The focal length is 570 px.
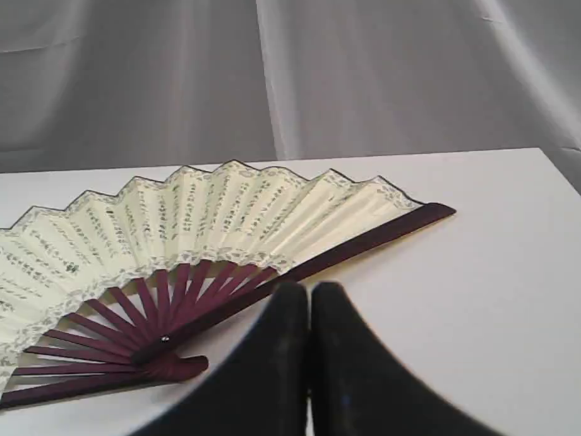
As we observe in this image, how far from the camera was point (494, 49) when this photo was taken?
126.7cm

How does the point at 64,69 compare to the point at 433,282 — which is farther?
the point at 64,69

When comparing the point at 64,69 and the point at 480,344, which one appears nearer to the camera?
the point at 480,344

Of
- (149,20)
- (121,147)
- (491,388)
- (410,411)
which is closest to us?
(410,411)

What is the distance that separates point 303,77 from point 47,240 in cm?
85.1

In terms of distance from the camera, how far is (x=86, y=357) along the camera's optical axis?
41.4cm

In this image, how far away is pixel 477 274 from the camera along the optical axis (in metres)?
0.470

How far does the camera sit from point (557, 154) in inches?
53.80

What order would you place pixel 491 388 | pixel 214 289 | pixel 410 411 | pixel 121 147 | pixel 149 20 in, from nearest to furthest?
pixel 410 411 < pixel 491 388 < pixel 214 289 < pixel 149 20 < pixel 121 147

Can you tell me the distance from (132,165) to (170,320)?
3.682 ft

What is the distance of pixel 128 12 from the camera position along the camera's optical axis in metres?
1.309

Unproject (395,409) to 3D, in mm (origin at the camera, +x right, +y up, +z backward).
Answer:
(13, -23, -70)

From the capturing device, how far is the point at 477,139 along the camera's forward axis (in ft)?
4.457

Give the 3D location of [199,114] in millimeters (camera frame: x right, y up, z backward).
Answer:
(-220, 251, -1379)

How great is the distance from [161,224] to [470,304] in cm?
29.7

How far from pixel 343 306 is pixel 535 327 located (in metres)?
0.354

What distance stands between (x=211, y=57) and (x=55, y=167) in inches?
21.68

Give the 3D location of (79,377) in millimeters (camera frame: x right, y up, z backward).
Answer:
(-144, -109, -406)

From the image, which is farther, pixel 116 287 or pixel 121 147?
pixel 121 147

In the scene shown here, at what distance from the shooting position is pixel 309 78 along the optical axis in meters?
1.305

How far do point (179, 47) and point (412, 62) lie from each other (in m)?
0.537

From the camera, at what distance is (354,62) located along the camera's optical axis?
128.9 cm

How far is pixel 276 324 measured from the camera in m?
0.096
